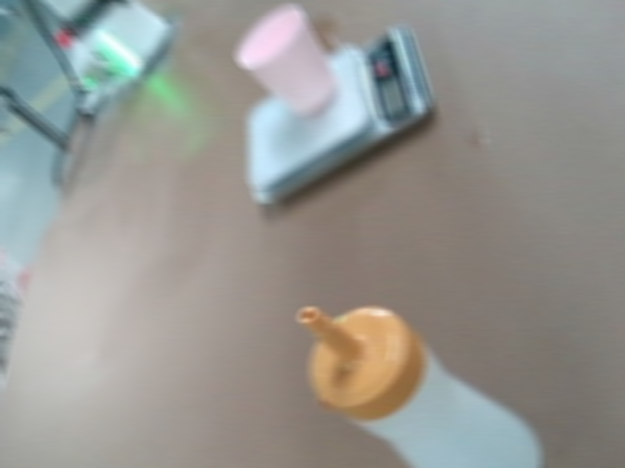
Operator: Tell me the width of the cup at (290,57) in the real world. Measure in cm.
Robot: ~7 cm
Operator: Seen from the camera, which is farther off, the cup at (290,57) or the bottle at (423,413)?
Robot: the cup
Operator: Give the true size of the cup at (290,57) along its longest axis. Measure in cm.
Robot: ~11 cm
